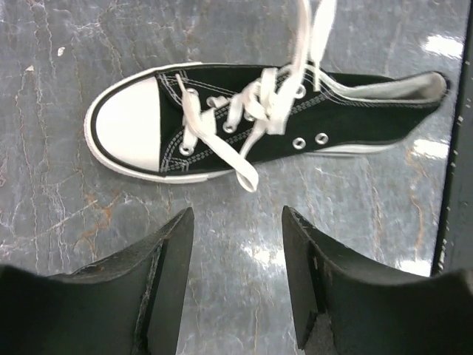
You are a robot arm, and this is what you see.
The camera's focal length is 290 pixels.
Question: How much is the width of the toe cap at 128,117?
Options: 4 cm | 3 cm
Answer: 4 cm

Question: The shoe at 150,131 is how far from the camera?
Options: 11 cm | 20 cm | 6 cm
Answer: 20 cm

Question: Judging from the image, how far is the toe cap at 128,117 from the shoe at 150,131? I need it in cm. Roughly is fine.
Answer: 2 cm.

